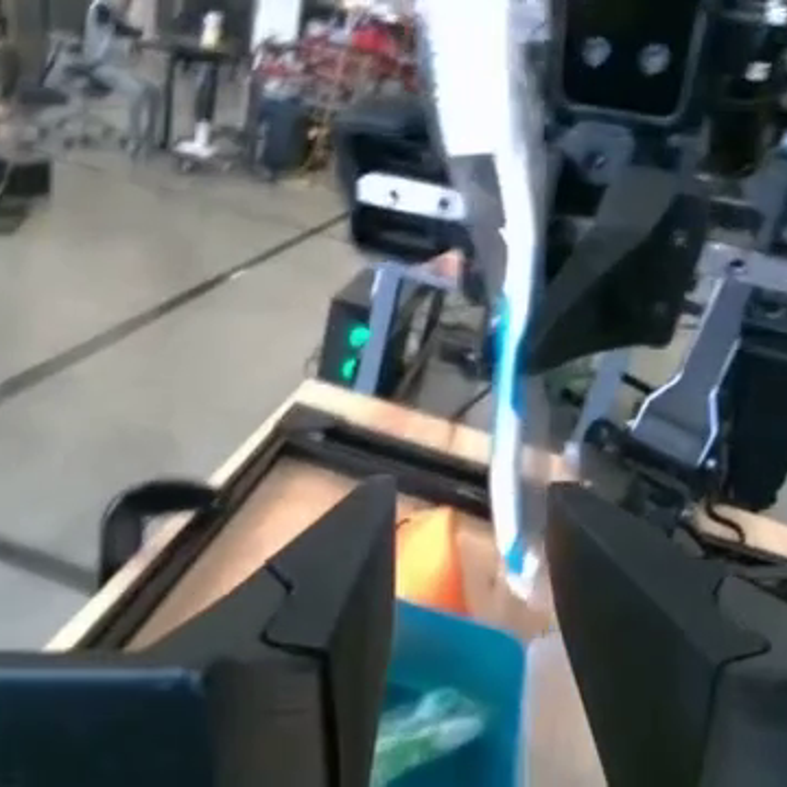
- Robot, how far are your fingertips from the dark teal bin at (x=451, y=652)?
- 0.390m
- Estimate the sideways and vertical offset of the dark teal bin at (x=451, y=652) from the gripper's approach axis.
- 0.017m to the right and 0.263m down
